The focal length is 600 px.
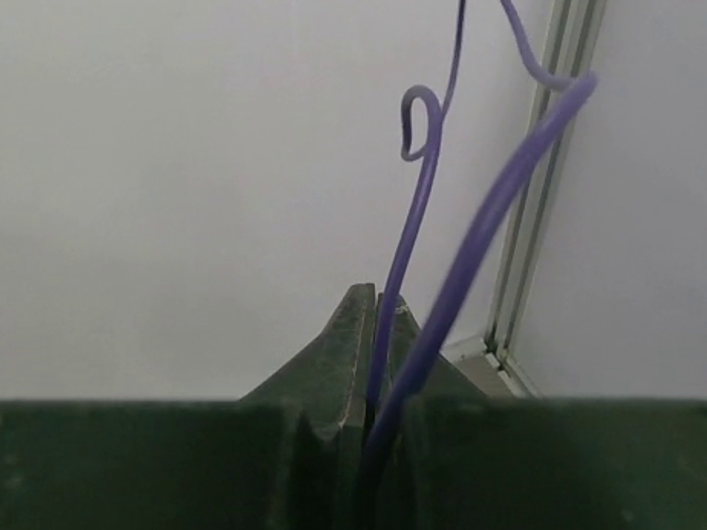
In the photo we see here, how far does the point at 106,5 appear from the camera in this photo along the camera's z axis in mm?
373

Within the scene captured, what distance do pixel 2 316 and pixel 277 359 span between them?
0.265m

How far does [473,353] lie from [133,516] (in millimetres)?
760

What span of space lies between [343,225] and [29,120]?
27.2cm

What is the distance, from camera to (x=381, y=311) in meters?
0.124

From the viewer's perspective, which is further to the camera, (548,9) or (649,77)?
(548,9)

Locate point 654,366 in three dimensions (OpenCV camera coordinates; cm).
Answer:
(27.7, 9.4, 54.0)

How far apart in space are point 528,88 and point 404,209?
0.541 feet

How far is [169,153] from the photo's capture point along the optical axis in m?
0.455

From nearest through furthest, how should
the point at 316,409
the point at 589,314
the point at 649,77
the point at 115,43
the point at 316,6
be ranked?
the point at 316,409, the point at 115,43, the point at 316,6, the point at 649,77, the point at 589,314

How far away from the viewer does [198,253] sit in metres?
0.525

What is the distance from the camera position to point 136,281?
0.518 meters

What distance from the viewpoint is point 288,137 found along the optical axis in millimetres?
484

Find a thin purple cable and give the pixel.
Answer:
[421,175]

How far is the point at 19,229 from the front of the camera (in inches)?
17.61

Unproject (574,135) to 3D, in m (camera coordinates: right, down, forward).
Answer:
(0.211, -0.123, 0.556)

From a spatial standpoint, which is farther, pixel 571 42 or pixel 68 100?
pixel 571 42

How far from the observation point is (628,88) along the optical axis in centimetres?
48.0
